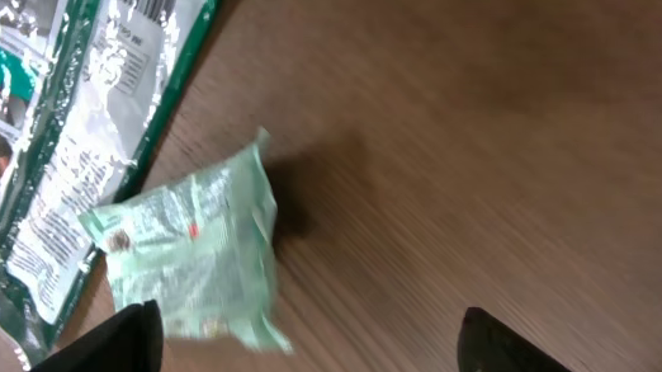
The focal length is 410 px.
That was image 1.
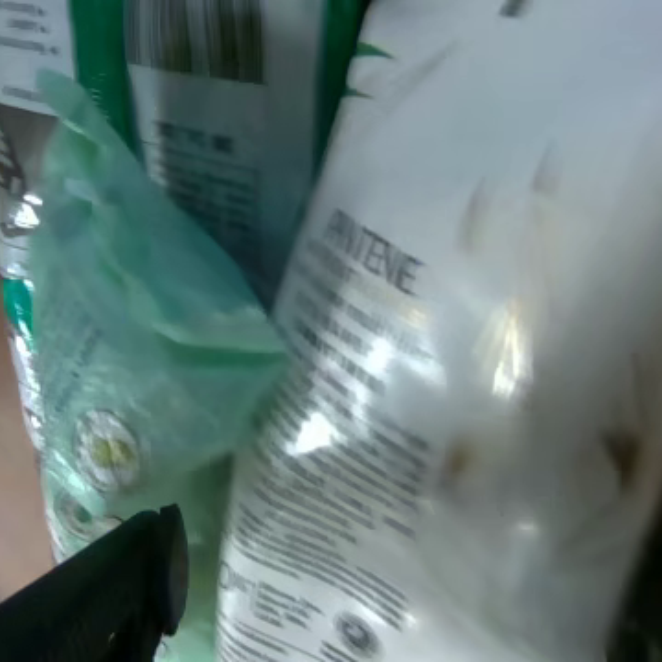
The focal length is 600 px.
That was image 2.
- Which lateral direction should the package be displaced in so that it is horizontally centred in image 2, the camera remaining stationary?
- left
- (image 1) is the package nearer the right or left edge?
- left
